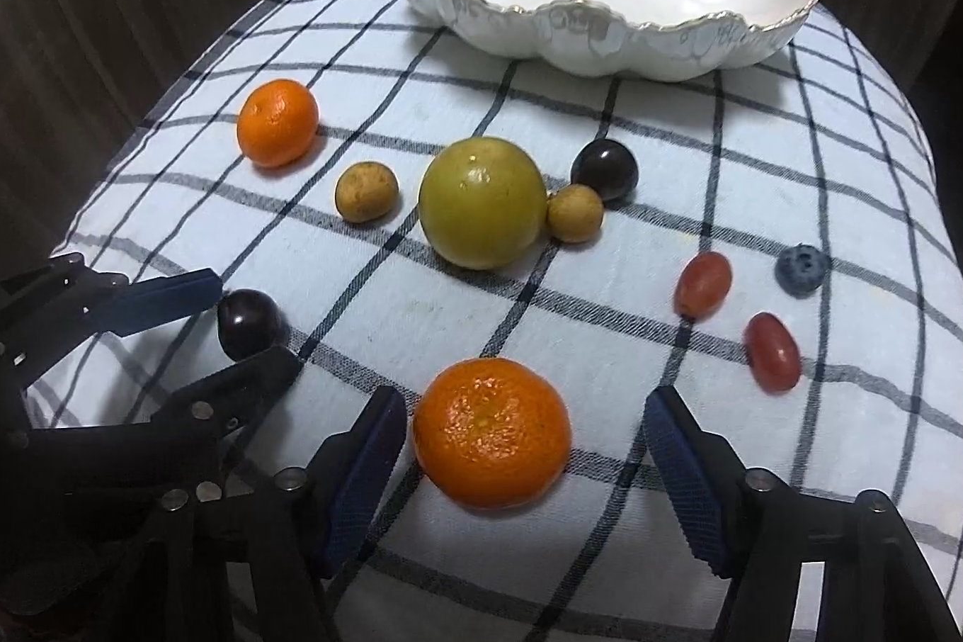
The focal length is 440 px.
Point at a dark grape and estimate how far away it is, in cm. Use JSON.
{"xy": [603, 169], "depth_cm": 16.8}
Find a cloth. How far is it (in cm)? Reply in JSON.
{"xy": [591, 495], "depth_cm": 12.3}
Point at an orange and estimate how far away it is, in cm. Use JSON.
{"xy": [492, 431], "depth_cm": 10.5}
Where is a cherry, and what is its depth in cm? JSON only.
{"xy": [251, 323], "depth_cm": 13.4}
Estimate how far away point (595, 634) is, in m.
0.099
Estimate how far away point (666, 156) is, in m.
0.196
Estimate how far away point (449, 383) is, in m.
0.114
